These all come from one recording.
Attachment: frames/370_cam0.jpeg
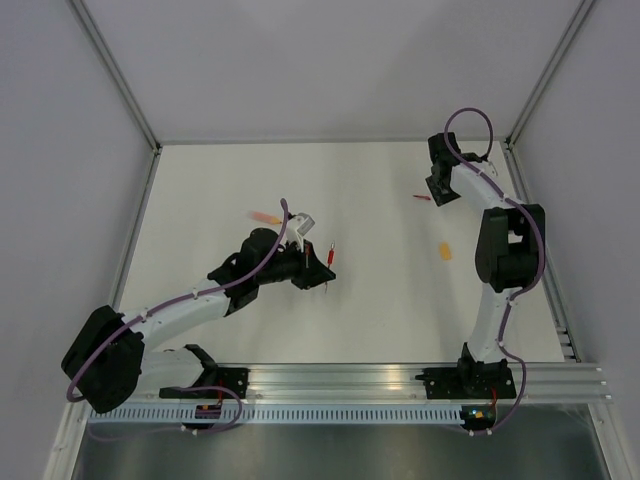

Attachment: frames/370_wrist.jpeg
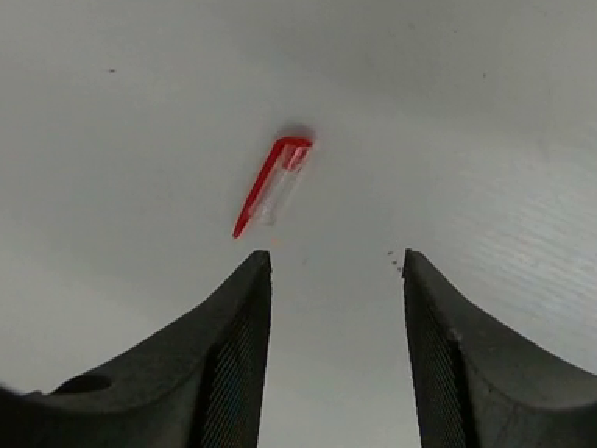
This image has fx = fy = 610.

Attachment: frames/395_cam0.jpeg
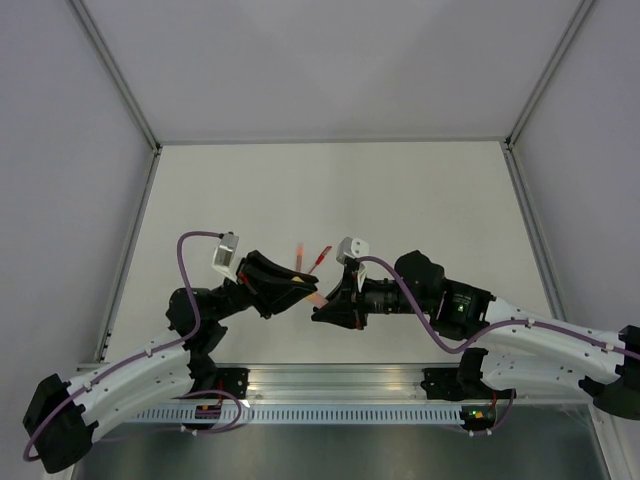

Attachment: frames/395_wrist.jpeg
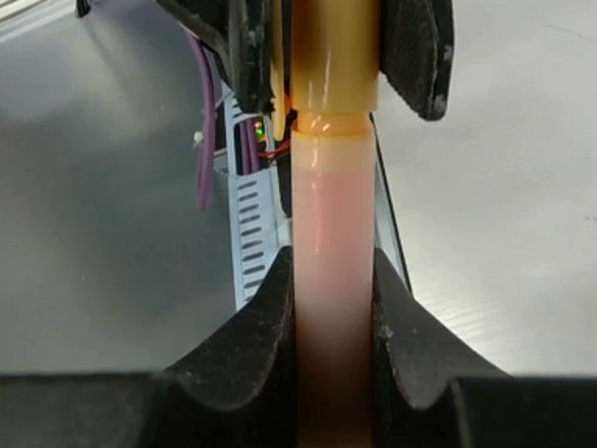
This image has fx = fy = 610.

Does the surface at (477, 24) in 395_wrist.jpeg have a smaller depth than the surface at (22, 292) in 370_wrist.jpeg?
no
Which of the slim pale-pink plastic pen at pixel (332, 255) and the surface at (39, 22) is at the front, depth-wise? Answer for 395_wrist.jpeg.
slim pale-pink plastic pen at pixel (332, 255)
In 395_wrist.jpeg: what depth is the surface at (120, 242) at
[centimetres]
53.7
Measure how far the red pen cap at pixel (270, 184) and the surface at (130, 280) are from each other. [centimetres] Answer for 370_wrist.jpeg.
8.4
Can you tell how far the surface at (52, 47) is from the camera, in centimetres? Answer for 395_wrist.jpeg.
69.5
